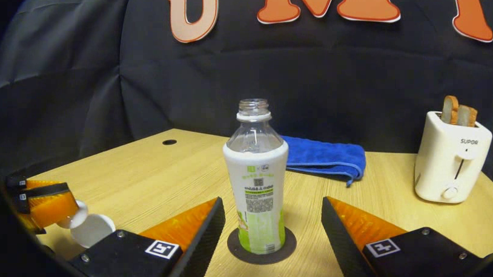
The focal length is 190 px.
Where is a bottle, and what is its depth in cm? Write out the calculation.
Location: (257, 179)
Edge pixels: (229, 176), (284, 176)
Apparent size = 284 − 229 = 55 px
Physical size ≈ 4.7 cm
Depth = focal length × physical size / apparent size = 190 × 4.7 / 55 = 16.2 cm
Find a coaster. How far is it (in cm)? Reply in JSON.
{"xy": [264, 258], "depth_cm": 18.6}
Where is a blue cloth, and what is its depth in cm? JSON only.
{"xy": [326, 156], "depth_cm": 40.4}
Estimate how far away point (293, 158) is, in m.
0.431
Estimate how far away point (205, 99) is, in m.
0.630
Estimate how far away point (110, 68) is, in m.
0.674
